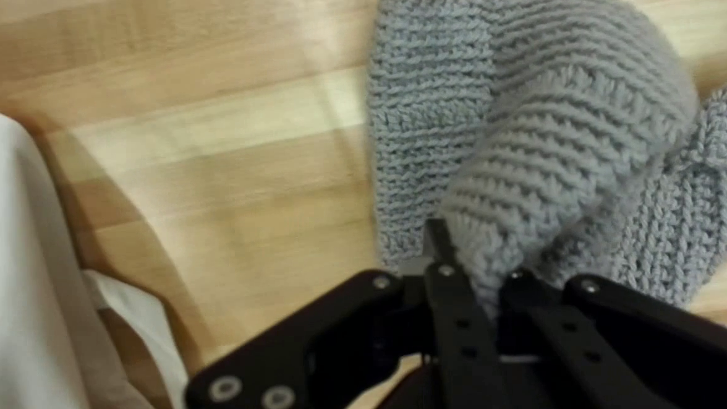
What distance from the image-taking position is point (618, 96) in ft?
0.450

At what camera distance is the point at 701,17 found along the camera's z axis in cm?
20.4

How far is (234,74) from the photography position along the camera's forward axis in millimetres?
222

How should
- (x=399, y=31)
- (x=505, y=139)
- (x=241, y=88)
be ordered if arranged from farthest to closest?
(x=241, y=88) > (x=399, y=31) > (x=505, y=139)

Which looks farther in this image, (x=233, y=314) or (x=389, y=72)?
(x=233, y=314)

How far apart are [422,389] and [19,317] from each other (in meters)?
0.200

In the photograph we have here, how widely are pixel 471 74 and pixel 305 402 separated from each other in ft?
0.514

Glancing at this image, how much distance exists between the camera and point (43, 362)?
206 mm

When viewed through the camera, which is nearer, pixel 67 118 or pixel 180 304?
pixel 67 118

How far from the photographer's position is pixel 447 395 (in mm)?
74

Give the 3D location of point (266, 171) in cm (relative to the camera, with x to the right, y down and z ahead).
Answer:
(-5.0, -1.7, 23.5)

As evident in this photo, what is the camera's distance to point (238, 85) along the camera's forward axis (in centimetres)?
22.3

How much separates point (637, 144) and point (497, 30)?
0.271 ft

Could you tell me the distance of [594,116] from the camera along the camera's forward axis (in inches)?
5.38

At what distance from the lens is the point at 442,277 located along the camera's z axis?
0.123m

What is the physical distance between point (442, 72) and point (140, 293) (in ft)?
0.637

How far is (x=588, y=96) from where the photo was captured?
0.139 meters

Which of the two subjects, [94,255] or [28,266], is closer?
[28,266]

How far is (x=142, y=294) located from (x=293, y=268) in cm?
8.2

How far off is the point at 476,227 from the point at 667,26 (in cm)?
15.6

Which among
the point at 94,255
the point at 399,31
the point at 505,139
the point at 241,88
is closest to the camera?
the point at 505,139

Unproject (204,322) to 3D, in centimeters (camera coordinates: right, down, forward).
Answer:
(-9.0, 6.7, 26.0)

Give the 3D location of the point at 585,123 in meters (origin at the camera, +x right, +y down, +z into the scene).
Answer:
(0.067, -0.025, 0.136)
